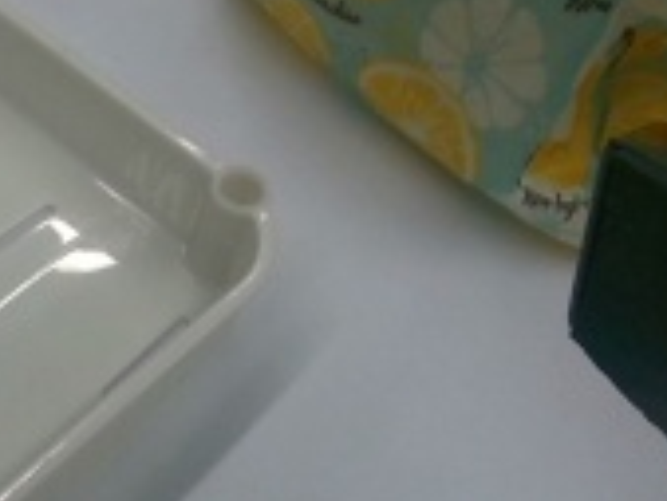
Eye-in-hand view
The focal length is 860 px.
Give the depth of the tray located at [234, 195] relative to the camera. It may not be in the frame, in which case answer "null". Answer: 0.241 meters
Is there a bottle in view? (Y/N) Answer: N
